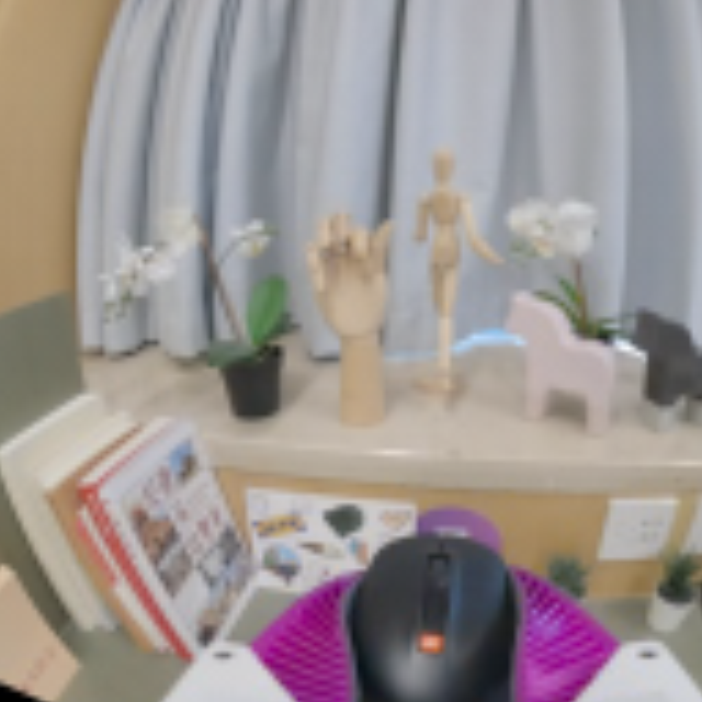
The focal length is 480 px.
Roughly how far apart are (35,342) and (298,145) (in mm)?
554

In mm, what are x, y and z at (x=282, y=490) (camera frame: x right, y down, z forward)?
(-86, 165, 558)

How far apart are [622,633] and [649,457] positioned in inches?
8.96

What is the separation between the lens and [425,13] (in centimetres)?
69.5

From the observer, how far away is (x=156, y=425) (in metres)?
0.540

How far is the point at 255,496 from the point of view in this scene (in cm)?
56.8

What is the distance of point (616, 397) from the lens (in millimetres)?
611

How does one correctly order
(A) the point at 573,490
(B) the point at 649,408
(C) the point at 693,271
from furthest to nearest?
(C) the point at 693,271, (B) the point at 649,408, (A) the point at 573,490

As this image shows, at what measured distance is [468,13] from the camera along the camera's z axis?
0.702m

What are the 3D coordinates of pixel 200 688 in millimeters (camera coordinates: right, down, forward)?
(-36, 70, 80)

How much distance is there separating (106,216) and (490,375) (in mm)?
785

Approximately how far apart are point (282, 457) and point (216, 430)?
0.101 meters

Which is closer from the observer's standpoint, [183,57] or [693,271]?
[693,271]

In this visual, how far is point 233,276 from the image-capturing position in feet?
2.719

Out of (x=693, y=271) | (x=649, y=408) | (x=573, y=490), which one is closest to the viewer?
(x=573, y=490)

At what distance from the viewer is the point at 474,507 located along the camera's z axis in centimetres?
50.7

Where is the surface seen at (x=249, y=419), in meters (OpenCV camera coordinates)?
(-0.133, 0.086, 0.607)

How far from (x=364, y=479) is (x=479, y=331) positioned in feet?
1.435

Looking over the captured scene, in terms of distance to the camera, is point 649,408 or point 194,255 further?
point 194,255

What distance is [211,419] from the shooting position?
61.8 centimetres

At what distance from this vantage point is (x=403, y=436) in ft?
1.804

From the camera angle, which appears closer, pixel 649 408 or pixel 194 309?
pixel 649 408

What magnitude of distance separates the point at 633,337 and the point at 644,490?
184mm
